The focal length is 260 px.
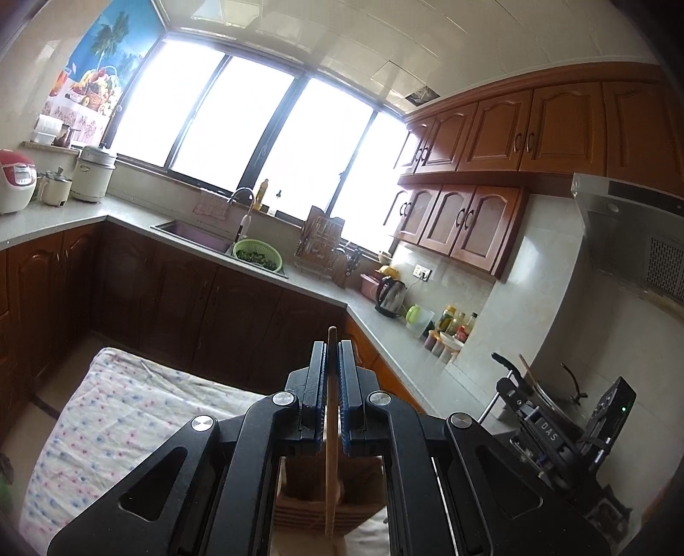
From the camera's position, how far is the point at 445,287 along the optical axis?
5.076ft

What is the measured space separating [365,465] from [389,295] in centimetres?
133.8

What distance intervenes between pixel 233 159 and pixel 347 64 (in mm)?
1112

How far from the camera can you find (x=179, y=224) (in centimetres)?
147.5

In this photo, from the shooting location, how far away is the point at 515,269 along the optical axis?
2.918ft

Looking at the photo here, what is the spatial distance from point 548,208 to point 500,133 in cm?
43.7

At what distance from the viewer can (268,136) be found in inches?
68.89

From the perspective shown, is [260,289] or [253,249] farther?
[253,249]

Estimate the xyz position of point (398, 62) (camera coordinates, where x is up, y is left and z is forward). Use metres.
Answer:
(1.349, -0.428, 1.177)

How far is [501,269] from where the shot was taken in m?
0.937

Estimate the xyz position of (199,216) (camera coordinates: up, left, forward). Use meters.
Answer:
(0.435, 0.879, 1.605)

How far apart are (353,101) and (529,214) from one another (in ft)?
5.487

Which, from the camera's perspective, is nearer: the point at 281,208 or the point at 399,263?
the point at 281,208

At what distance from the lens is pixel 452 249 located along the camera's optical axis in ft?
3.982

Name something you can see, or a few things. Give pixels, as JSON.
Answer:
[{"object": "sink", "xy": [193, 233]}, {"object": "window", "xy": [257, 141]}]

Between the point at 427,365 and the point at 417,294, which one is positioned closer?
the point at 427,365

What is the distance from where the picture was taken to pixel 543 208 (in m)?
0.801

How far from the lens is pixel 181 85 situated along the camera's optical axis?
4.648ft
